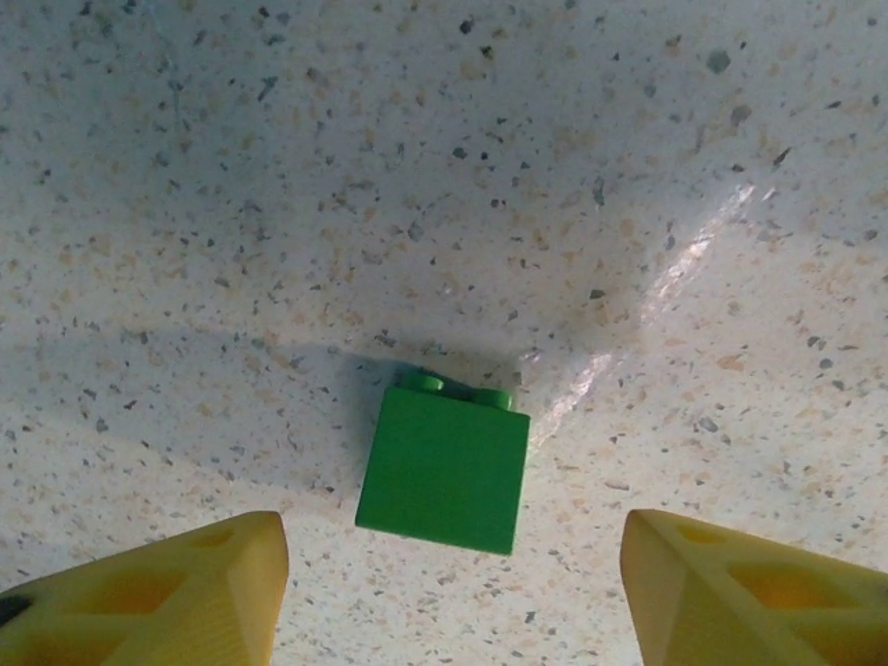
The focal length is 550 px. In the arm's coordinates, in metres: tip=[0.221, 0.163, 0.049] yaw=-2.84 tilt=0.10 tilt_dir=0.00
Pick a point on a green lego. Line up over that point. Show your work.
Green lego: at (446, 468)
Where the gripper would land: (461, 479)
Error right in the image ≈ -0.003 m
Error up in the image ≈ 0.001 m
Image right, in the arm's axes = (cos(yaw), sin(yaw)) = (cos(-2.84), sin(-2.84)) = (-0.955, -0.297)
Image up, in the arm's axes = (-sin(yaw), cos(yaw)) = (0.297, -0.955)
Move = error right · image right + error up · image up = -0.003 · (-0.955, -0.297) + 0.001 · (0.297, -0.955) = (0.003, 0.000) m
Target = tip + move = (0.221, 0.163) + (0.003, 0.000) = (0.224, 0.163) m
Distance to move = √(0.003² + 0.000²) = 0.003 m
Already lined up (within 0.02 m)? 0.003 < 0.02, so yes
